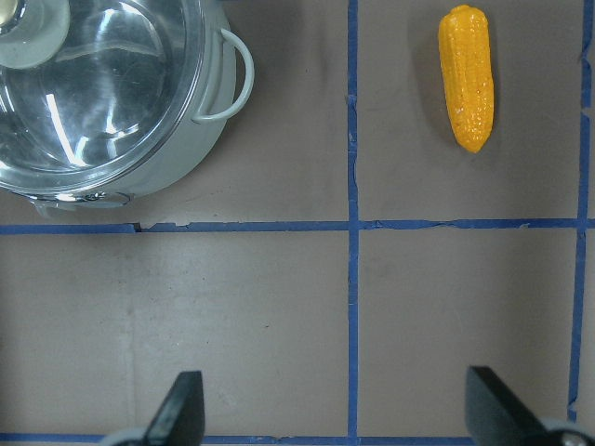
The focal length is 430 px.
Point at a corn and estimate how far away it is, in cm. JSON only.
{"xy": [463, 37], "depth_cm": 40.1}
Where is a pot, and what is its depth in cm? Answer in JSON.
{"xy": [118, 87], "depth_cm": 39.4}
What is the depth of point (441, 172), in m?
0.448
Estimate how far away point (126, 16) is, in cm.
38.8
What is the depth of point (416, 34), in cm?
43.7
